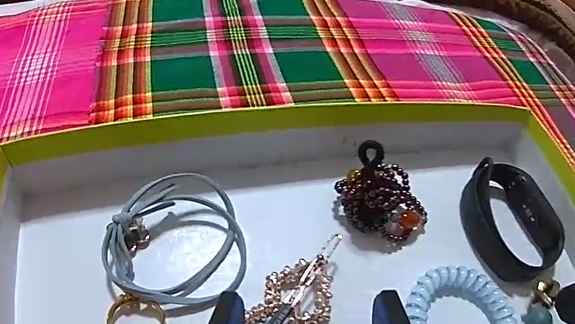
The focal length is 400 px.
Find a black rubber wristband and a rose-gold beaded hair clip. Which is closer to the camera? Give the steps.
Black rubber wristband: pixel (524, 195), depth ~ 19.1 cm
Rose-gold beaded hair clip: pixel (281, 310), depth ~ 13.9 cm
Depths: 13.9 < 19.1
Closer to the camera: rose-gold beaded hair clip
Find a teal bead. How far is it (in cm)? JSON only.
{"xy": [538, 319], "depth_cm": 15.0}
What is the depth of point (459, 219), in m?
0.19
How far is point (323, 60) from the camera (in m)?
0.24
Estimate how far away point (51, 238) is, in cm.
13.9
